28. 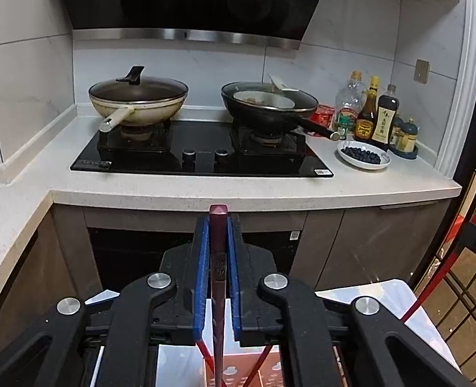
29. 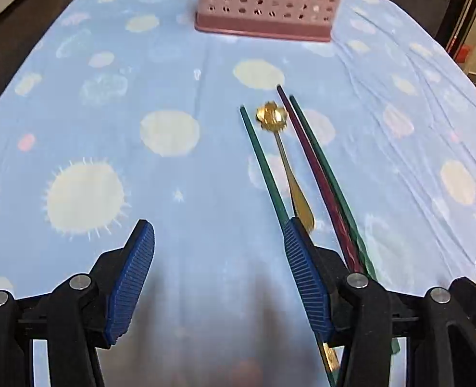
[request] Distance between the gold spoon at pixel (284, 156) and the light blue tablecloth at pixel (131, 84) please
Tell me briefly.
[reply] They're about 16.2 cm apart.
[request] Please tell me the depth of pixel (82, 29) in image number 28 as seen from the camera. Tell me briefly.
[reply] The camera is 86.6 cm from pixel (82, 29) in image number 28.
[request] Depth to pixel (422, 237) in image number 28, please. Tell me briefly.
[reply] Maybe 98.7 cm.
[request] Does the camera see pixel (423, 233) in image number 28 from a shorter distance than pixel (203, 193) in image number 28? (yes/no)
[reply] no
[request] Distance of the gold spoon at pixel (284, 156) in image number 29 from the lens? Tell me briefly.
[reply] It's 23.5 cm away.
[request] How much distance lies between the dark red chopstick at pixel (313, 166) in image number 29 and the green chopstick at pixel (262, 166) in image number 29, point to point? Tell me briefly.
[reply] About 4.2 cm.
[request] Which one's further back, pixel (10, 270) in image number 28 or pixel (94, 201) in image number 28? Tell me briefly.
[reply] Pixel (94, 201) in image number 28, it's more distant.
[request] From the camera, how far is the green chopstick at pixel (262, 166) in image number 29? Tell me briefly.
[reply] Roughly 22.6 cm from the viewpoint.
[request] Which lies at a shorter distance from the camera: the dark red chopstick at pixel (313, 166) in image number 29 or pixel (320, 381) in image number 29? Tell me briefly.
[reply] Pixel (320, 381) in image number 29 sits closer.
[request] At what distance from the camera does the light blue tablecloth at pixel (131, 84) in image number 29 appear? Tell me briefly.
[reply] About 25.9 cm.
